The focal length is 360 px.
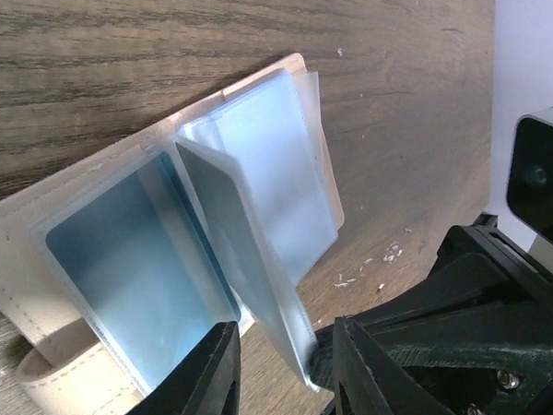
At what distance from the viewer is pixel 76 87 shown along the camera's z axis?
0.368ft

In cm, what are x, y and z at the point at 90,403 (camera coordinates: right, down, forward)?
(-5.7, 6.1, 11.1)

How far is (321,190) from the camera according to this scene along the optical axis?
20.0 cm

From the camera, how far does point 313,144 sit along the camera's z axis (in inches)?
7.50

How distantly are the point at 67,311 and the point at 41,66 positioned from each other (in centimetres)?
7.3

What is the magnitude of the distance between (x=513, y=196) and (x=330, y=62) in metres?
0.127

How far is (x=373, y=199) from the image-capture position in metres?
0.269

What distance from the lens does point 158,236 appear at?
0.419ft

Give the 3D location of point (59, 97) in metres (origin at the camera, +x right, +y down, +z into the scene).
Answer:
(-0.065, -0.033, 0.109)

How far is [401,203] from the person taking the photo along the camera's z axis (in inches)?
12.20

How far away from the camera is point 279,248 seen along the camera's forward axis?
0.177m

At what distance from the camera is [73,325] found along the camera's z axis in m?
0.115

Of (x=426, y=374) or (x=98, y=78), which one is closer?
(x=98, y=78)

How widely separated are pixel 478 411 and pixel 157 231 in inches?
5.18

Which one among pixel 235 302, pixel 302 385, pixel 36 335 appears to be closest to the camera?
pixel 36 335

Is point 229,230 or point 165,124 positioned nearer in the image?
point 229,230

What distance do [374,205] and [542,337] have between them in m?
0.168

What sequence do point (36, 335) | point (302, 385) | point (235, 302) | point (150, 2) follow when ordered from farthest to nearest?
point (302, 385) > point (235, 302) > point (150, 2) > point (36, 335)

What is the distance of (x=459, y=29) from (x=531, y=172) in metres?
0.345

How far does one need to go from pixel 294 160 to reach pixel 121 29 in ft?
0.301

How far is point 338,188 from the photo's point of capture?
23.0cm

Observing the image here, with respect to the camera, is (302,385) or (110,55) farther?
(302,385)

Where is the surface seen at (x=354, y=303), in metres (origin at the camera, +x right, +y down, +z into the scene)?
(0.057, 0.070, 0.260)
